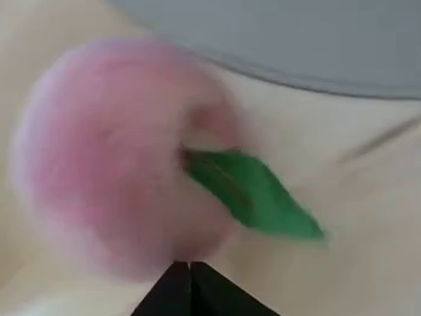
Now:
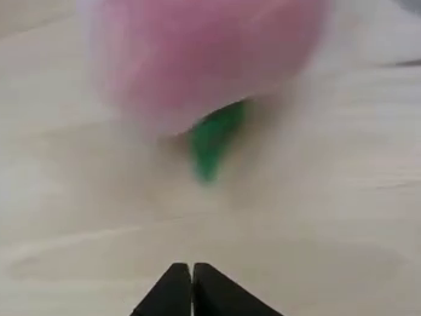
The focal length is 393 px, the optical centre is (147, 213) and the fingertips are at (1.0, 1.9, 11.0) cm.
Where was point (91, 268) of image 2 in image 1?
out of view
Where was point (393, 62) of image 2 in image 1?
[354, 149]
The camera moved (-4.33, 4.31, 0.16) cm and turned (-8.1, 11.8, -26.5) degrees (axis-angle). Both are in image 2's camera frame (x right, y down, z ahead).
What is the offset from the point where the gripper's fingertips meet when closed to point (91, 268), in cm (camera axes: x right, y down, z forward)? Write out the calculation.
In image 1: out of view, so can't triangulate
Estimated depth ≈ 19.3 cm
Right of the camera = (x - centre x) * depth / focal length = (91 - 147) * 19.3 / 393 = -2.8 cm
Down from the camera = (y - centre y) * depth / focal length = (268 - 213) * 19.3 / 393 = 2.7 cm
From the fingertips = (right, down, depth) - fingertips = (-2.8, 2.7, 19.3) - (1.0, 1.9, 11.0) = (-3.8, 0.8, 8.3) cm
Would closing now pinch that exact spot? no
